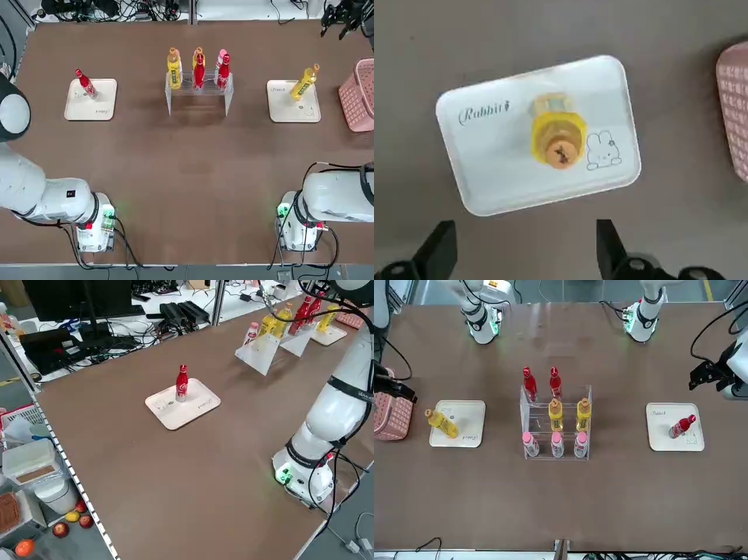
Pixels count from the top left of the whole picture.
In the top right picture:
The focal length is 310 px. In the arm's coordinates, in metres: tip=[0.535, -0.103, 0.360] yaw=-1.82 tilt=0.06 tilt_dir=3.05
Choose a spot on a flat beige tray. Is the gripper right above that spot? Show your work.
Flat beige tray: pixel (489, 166)
Where the gripper would land: (536, 143)
Offset right in the image ≈ -0.083 m
Offset up in the image ≈ -0.084 m
Image right, in the arm's axes = (cos(yaw), sin(yaw)) = (cos(-1.82), sin(-1.82)) = (-0.247, -0.969)
Image up, in the arm's axes = (-sin(yaw), cos(yaw)) = (0.969, -0.247)
Move = offset right × image right + offset up × image up = -0.083 × (-0.247, -0.969) + (-0.084) × (0.969, -0.247) = (-0.061, 0.101) m
Target = tip + move = (0.535, -0.103) + (-0.061, 0.101) = (0.474, -0.002) m
Distance to move = √((-0.061)² + 0.101²) = 0.118 m
Lined up (within 0.02 m)? 0.118 ≥ 0.02, so no
